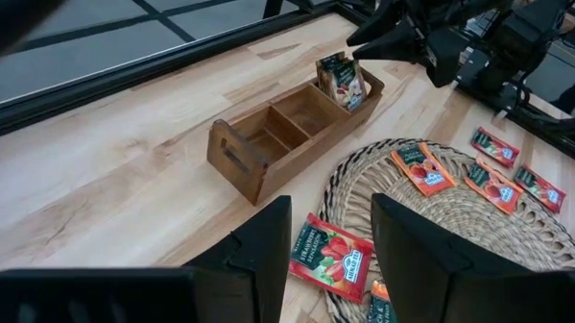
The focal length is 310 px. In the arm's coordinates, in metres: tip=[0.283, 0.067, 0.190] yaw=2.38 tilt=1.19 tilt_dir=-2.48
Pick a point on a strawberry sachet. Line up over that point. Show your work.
Strawberry sachet: at (329, 254)
Spot straight below the gripper: below the image
Gap right in the image ≈ 0.071 m
Gap up in the image ≈ 0.082 m
Image right, in the arm's axes = (cos(yaw), sin(yaw)) = (cos(2.38), sin(2.38)) = (-0.724, 0.690)
Image up, in the arm's axes = (-sin(yaw), cos(yaw)) = (-0.690, -0.724)
Move = gap right · image right + gap up · image up = 0.071 · (-0.724, 0.690) + 0.082 · (-0.690, -0.724) = (-0.108, -0.010) m
New position = tip + move = (0.283, 0.067) + (-0.108, -0.010) = (0.175, 0.057) m
Length of the move = √((-0.108)² + (-0.010)²) = 0.108 m
Lined up before the move (within 0.02 m)? 0.108 ≥ 0.02, so no
